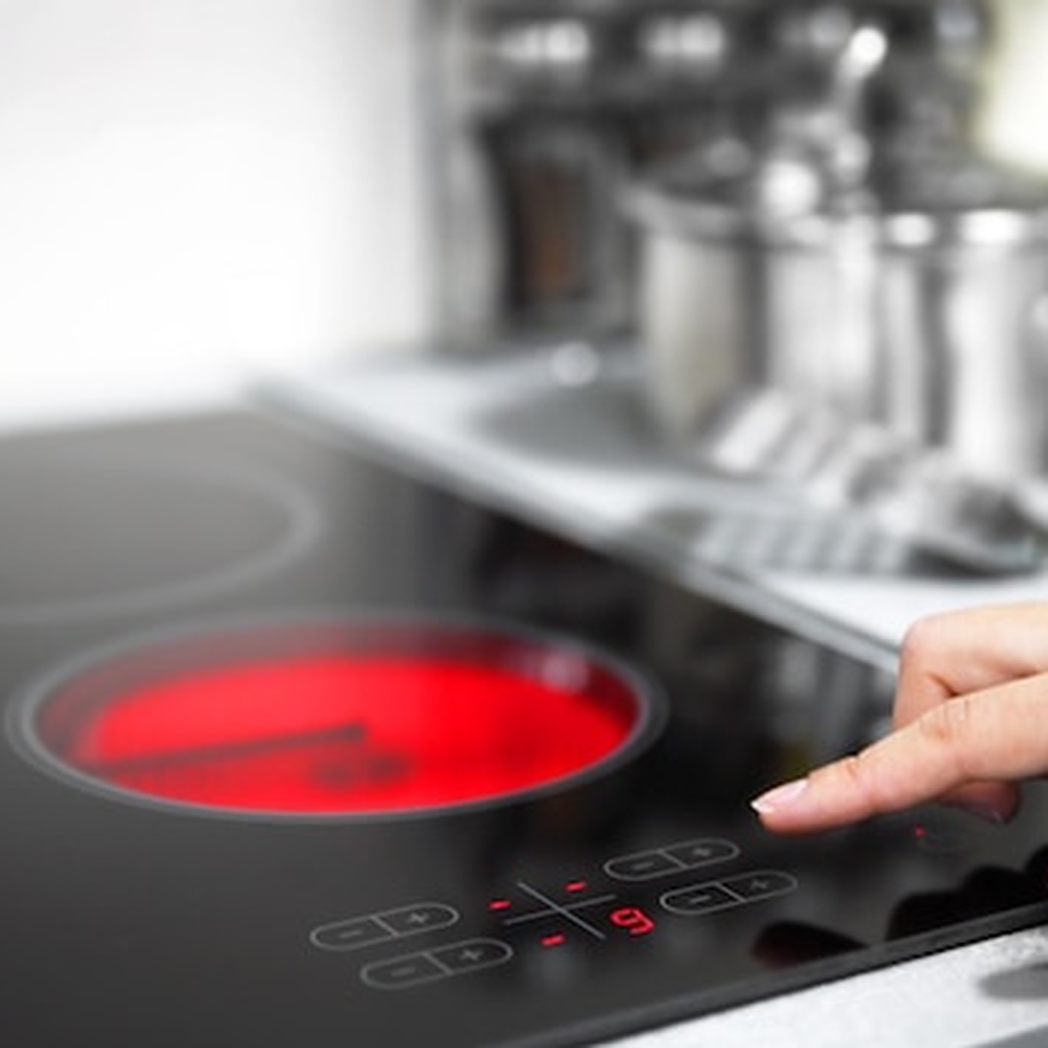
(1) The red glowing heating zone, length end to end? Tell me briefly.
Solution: Probably 159 millimetres.
